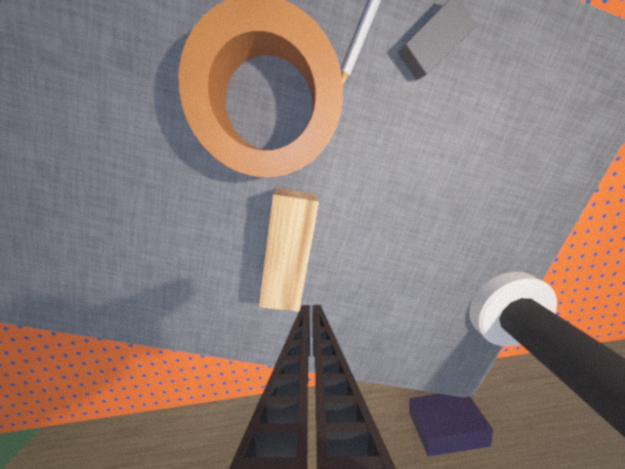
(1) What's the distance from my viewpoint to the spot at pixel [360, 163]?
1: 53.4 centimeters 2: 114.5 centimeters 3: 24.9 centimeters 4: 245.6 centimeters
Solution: 3
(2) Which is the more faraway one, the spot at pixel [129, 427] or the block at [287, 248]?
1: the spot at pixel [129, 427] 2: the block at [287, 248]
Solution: 1
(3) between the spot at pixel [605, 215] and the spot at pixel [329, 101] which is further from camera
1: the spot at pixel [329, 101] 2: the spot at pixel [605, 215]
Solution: 2
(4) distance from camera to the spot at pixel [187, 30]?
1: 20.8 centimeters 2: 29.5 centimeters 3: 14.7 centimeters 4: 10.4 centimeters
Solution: 1
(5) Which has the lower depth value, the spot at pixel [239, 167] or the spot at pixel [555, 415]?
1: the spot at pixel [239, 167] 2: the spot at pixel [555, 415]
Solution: 1
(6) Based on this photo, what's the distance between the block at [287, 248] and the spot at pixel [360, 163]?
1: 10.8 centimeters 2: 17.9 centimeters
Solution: 1
